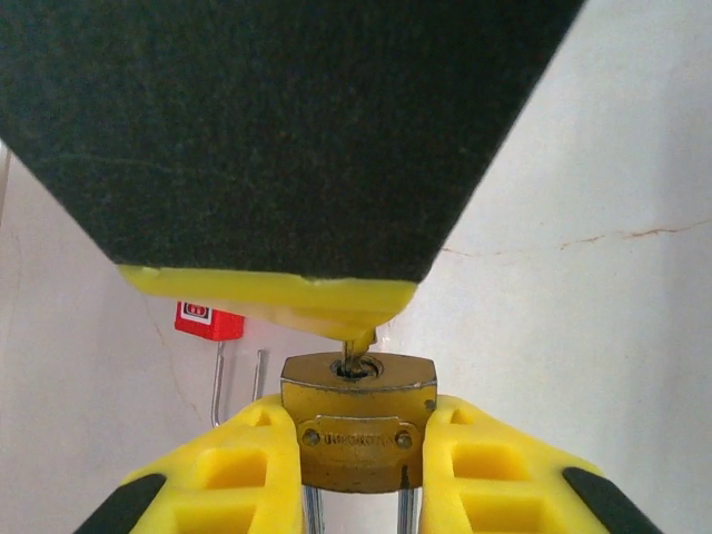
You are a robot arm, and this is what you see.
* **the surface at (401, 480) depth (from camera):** 6.4 cm
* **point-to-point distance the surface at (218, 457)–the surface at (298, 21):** 6.4 cm
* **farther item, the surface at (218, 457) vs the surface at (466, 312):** the surface at (466, 312)
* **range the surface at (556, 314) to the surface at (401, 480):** 12.3 cm
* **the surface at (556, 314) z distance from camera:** 16.5 cm
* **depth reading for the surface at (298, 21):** 2.9 cm
